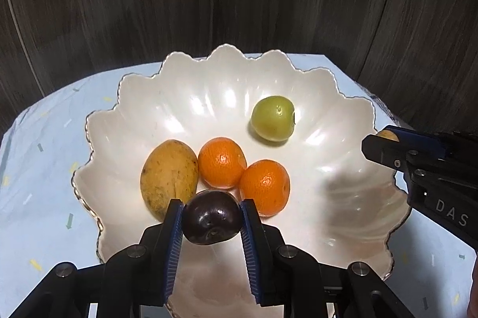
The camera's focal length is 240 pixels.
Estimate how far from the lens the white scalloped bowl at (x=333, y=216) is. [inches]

It's roughly 7.9in from the lens.

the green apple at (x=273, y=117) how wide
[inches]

roughly 1.8in

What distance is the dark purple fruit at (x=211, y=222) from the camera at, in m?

It's about 0.103m away.

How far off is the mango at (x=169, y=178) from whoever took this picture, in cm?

Depth: 19.0cm.

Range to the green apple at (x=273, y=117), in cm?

I'd estimate 23.3cm.

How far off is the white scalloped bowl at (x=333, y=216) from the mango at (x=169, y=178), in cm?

That's roughly 15.5cm.

